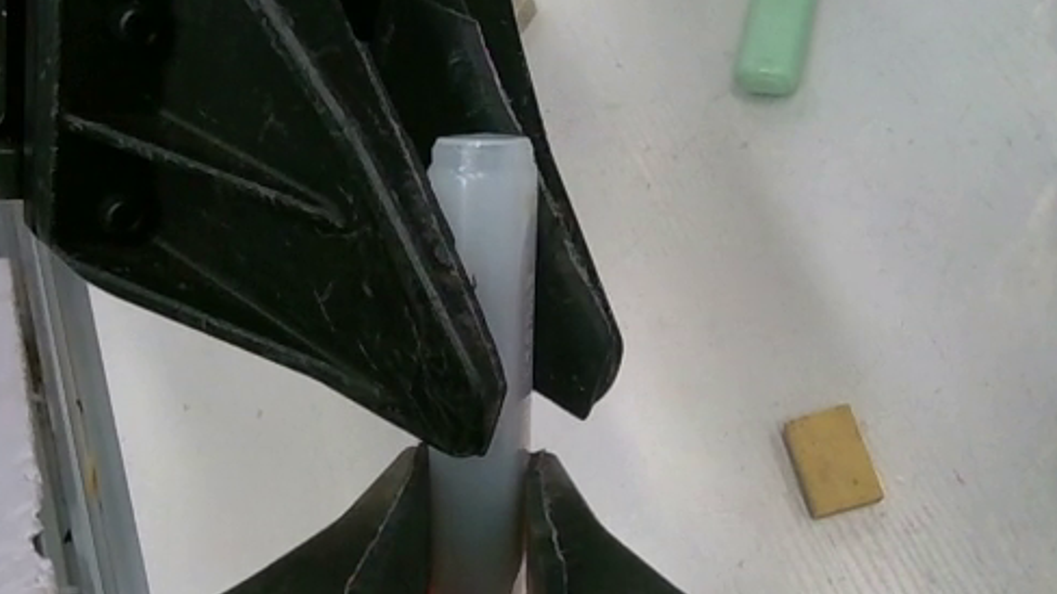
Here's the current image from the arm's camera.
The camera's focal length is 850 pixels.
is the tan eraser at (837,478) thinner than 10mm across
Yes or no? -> no
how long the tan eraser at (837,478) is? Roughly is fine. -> approximately 32mm
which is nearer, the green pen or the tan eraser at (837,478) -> the tan eraser
